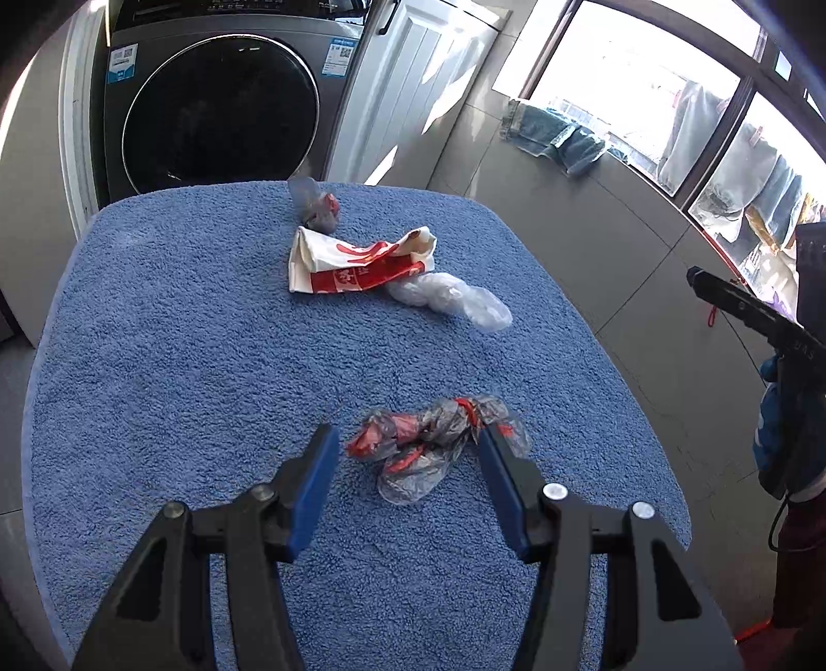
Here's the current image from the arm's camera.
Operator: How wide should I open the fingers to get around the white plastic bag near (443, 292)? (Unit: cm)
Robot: about 3.2 centimetres
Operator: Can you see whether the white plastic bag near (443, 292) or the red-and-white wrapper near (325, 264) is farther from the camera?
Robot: the white plastic bag
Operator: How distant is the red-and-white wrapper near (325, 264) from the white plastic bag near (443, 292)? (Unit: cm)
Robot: about 9.9 centimetres
